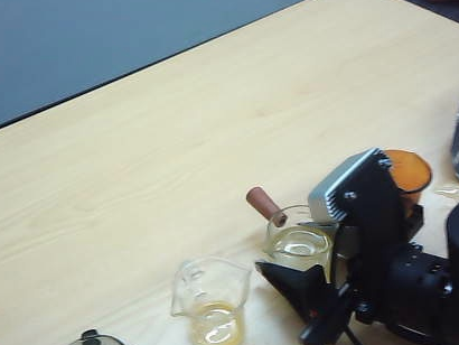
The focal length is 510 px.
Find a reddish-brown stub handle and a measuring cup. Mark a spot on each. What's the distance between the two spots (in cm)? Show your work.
Reddish-brown stub handle: pixel (256, 197), depth ≈ 48.1 cm
Measuring cup: pixel (209, 285), depth ≈ 47.2 cm
Difference across the image ≈ 9.3 cm
Depth difference = 48.1 − 47.2 = 0.9 cm
Distance = √(difference across the image² + depth difference²) = √(9.3² + 0.9²) = 9.3 cm
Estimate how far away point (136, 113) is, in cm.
66.7
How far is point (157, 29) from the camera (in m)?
2.015
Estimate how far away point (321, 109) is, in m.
0.633
